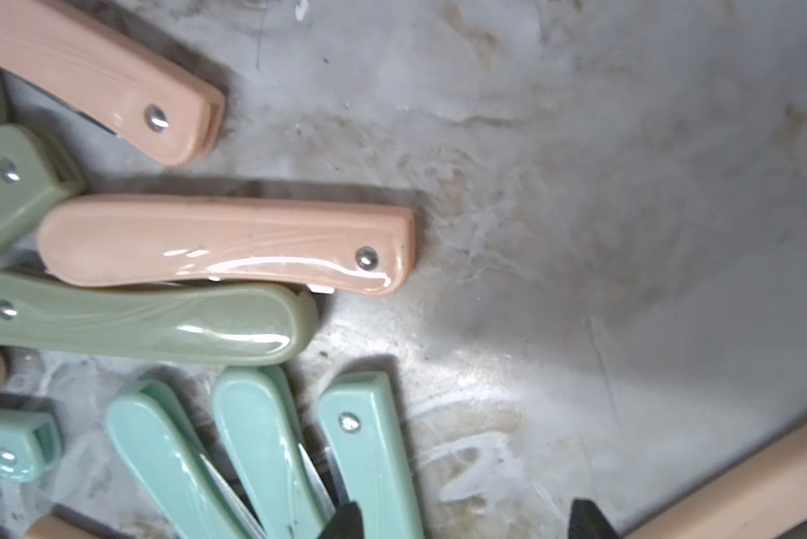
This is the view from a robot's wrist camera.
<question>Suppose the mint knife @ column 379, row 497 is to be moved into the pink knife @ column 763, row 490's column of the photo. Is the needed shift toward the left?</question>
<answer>no</answer>
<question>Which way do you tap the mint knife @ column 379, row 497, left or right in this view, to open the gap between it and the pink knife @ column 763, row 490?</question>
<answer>left</answer>
